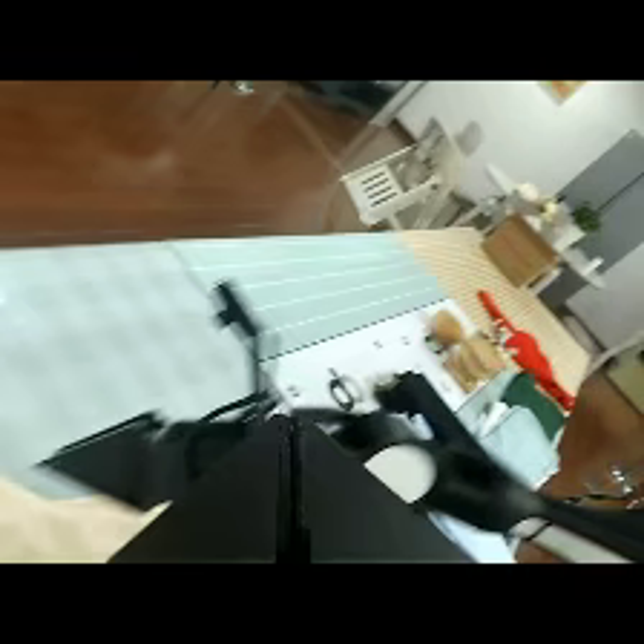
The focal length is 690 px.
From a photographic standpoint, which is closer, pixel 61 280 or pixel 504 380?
pixel 61 280

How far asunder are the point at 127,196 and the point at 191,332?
195.8 cm

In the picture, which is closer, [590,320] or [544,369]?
[544,369]

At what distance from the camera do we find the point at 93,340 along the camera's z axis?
862 millimetres

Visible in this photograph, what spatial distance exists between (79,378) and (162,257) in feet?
1.155

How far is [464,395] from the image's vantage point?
1621 mm

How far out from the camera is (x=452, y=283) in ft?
7.305

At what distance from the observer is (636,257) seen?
531.3 centimetres

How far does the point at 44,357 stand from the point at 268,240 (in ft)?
2.376

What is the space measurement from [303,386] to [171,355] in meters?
0.274

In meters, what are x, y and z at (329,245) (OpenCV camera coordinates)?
(0.071, -0.211, 1.669)

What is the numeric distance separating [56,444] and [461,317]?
1513 mm

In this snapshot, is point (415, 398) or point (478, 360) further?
point (478, 360)

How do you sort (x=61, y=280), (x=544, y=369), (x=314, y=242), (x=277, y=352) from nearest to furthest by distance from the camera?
1. (x=61, y=280)
2. (x=277, y=352)
3. (x=314, y=242)
4. (x=544, y=369)

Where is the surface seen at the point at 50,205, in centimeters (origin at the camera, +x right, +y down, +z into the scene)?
(-87.4, -44.8, 242.1)

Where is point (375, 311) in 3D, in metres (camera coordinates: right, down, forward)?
(0.173, -0.049, 1.591)

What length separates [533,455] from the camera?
1611 mm

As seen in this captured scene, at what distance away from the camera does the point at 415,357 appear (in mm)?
1577

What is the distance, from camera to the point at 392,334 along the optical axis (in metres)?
1.571

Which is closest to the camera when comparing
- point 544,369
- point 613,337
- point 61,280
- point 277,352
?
point 61,280

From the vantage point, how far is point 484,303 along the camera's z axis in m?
2.319

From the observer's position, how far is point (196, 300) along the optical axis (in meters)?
1.095

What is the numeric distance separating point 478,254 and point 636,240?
314.1 centimetres
